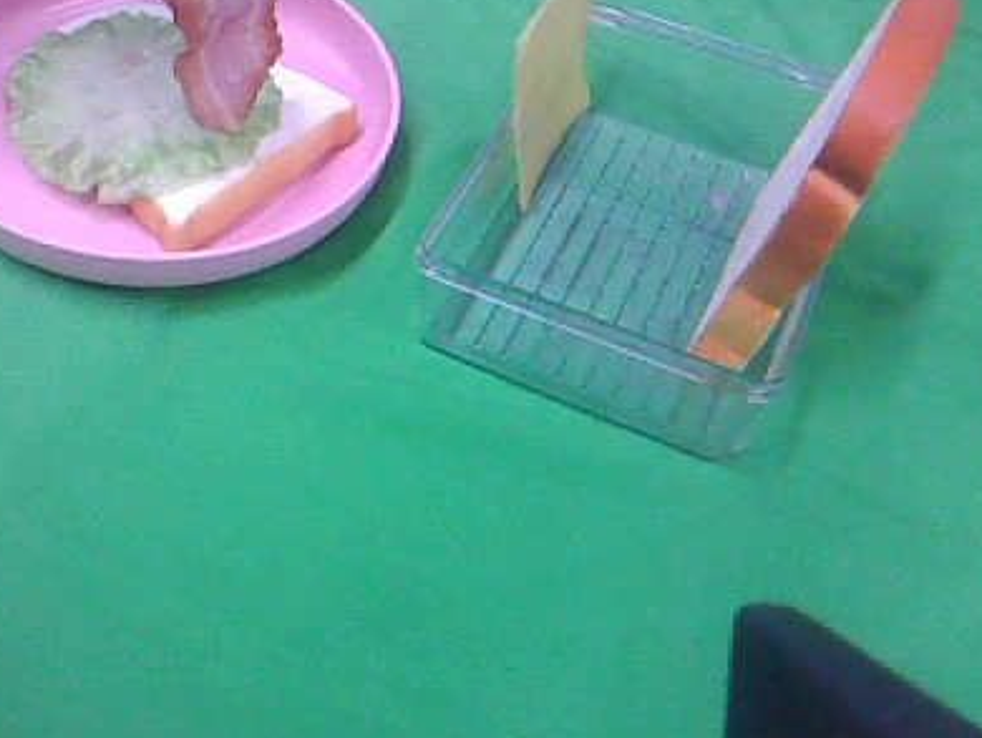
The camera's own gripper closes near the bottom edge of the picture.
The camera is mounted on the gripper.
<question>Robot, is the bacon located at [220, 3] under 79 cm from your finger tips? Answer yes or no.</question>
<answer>Yes.</answer>
